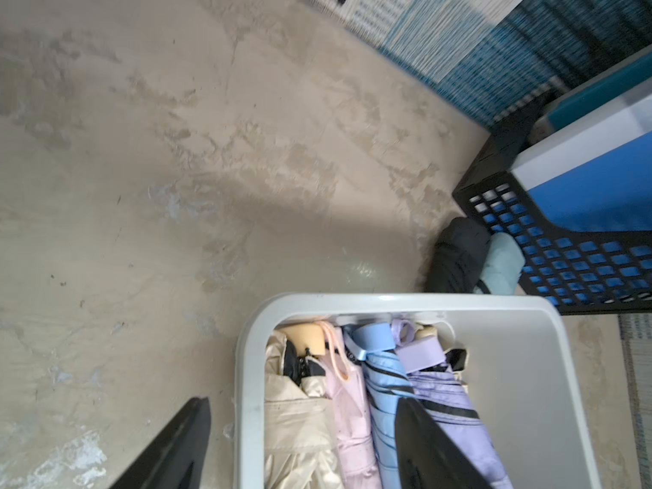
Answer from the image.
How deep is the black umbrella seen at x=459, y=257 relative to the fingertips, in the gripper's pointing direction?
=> 10.6 in more.
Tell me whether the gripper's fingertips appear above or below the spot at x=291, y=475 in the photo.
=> In the photo, the gripper's fingertips are above the spot at x=291, y=475.
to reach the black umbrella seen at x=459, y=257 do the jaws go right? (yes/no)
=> Yes
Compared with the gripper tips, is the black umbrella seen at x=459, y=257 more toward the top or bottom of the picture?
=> The black umbrella seen at x=459, y=257 is closer to the top edge than the gripper tips.
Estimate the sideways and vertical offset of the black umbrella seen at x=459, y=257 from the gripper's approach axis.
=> Move the gripper 8.0 in to the right and 3.6 in down.
